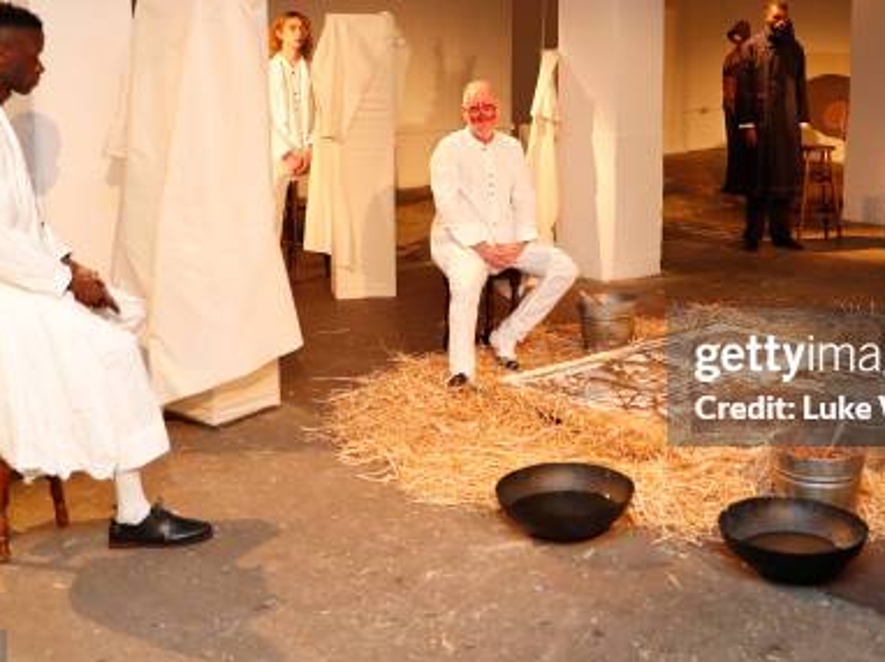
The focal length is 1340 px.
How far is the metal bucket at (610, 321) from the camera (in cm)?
602.0
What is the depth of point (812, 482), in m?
3.895
